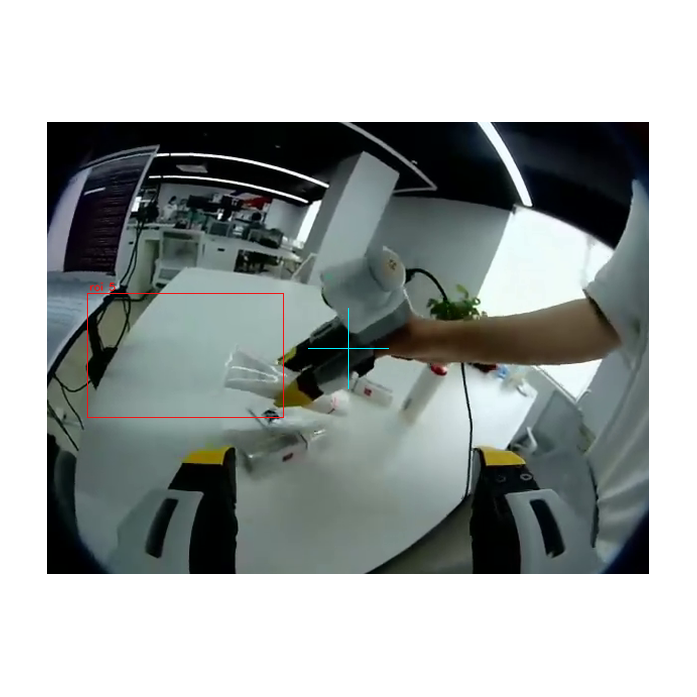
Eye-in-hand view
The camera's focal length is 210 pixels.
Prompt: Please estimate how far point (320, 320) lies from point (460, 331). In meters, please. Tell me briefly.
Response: Straight-line distance, point (320, 320) to point (460, 331): 0.61 meters.

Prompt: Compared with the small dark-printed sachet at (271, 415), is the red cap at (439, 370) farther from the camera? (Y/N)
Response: Y

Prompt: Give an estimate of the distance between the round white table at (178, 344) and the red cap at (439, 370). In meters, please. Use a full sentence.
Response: The 3D distance between the round white table at (178, 344) and the red cap at (439, 370) comes to 0.53 meters.

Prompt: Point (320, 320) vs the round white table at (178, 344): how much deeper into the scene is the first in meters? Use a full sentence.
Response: Relative to the round white table at (178, 344), point (320, 320) is further back by 0.41 meters.

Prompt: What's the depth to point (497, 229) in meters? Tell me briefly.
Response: Point (497, 229) has a depth from the camera of 1.95 meters.

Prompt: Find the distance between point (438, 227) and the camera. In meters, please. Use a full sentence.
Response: Seen from the camera, point (438, 227) lies at a depth of 2.65 meters.

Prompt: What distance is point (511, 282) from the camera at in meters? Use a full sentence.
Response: From where the picture was taken, point (511, 282) is about 1.89 meters away.

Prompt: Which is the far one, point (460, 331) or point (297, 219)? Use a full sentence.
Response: Of the pair point (460, 331) and point (297, 219), the one farther out is point (297, 219).

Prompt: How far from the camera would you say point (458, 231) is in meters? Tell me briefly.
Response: The distance between the lens and point (458, 231) is 2.39 meters.

